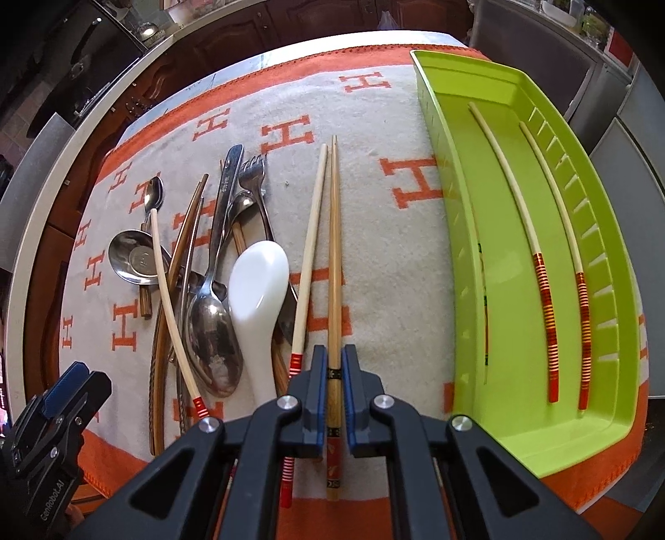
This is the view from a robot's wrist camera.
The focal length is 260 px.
what is distance of the bamboo chopstick at 333,249 to the camera
Give it in mm. A rough figure will do. Return JSON.
Answer:
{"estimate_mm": 145}
Please determine how far apart the bamboo chopstick at 333,249 and the green tray at 466,137 are. Give it in mm. A rough figure will do. Return JSON.
Answer:
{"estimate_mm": 141}
distance from camera to the white ceramic spoon at 260,283? Give it in mm. A rough figure will do. Return JSON.
Answer:
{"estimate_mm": 128}
I want to know how far the green tray at 466,137 is from the camera. Give it in mm. A rough figure will do. Return JSON.
Answer:
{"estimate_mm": 154}
Tell me how far into the scene the spot at pixel 176,334 sits, measured from the camera. Give it in mm. A rough figure will do. Return JSON.
Answer:
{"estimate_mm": 135}
the depth at the spot at pixel 314,408? Give it in mm. A rough figure will do. Return JSON.
Answer:
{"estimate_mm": 78}
